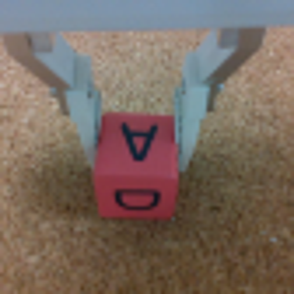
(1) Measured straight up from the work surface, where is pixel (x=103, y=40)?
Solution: 0.000 metres
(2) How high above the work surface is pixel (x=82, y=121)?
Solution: 0.042 metres
